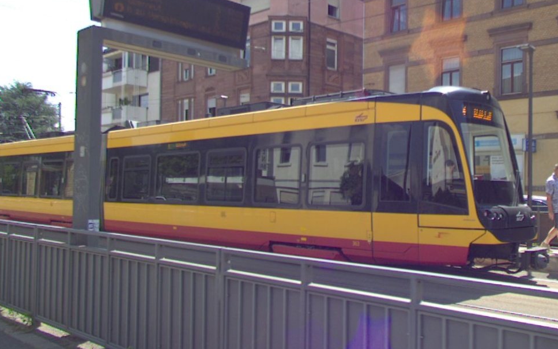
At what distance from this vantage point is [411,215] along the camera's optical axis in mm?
9762

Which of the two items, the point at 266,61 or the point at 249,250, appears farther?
the point at 266,61

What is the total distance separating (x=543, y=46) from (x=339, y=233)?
1649cm

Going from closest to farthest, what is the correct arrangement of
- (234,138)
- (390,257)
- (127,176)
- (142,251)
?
(390,257) < (234,138) < (142,251) < (127,176)

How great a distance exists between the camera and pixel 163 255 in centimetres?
1419

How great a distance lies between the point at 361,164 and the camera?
10686mm

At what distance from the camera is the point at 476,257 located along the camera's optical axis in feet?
30.1

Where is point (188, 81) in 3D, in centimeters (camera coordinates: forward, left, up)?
(4167, 630, 645)

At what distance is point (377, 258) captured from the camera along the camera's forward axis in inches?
403

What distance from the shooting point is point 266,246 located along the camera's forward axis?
12425 mm

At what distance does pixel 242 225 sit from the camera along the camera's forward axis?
42.7 feet

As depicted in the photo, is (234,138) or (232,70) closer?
(232,70)

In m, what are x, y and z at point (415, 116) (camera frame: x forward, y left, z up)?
(9.81, -2.39, 0.99)

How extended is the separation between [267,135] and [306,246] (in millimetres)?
2666

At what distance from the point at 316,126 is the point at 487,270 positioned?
4.23 m

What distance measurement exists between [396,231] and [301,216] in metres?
2.32

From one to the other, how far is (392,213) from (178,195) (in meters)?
10.7

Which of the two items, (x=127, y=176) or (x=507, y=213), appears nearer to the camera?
(x=507, y=213)

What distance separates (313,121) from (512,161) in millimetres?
3958

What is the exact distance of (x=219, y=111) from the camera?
14.7 meters

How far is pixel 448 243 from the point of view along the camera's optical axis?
935 cm

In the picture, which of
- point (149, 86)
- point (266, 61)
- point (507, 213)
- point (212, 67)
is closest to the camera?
point (212, 67)

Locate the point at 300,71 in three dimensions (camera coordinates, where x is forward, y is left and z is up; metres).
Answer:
(34.05, -1.28, 5.89)
